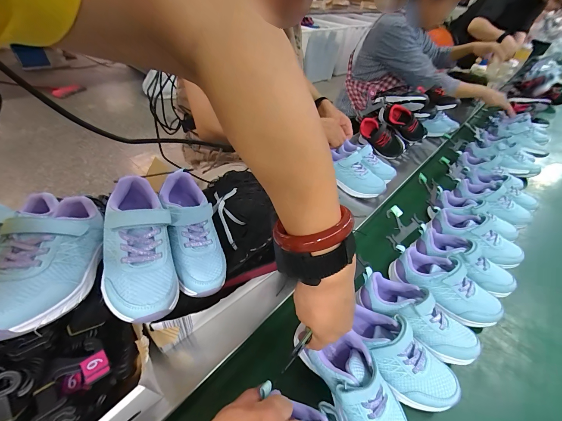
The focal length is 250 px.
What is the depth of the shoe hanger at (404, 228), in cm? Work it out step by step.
Opposite edges: (422, 220), (393, 250)
Real span parallel to the image plane ≈ 7.9 cm
Span in the image = √((422 - 393)² + (250 - 220)²) = 42 px
Distance from the camera = focal length · real span / span in the image = 250 · 7.9 / 42 = 47.0 cm
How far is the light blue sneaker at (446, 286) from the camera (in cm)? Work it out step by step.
Opposite edges: (400, 255), (501, 318)
Real span parallel to the image plane ≈ 20.6 cm
Span in the image = √((501 - 400)² + (318 - 255)²) = 119 px
Distance from the camera = focal length · real span / span in the image = 250 · 20.6 / 119 = 43.3 cm
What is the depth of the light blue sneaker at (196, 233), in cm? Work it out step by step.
Opposite edges: (178, 170), (207, 295)
Real span parallel to the image plane ≈ 17.8 cm
Span in the image = √((207 - 178)² + (295 - 170)²) = 128 px
Distance from the camera = focal length · real span / span in the image = 250 · 17.8 / 128 = 34.8 cm
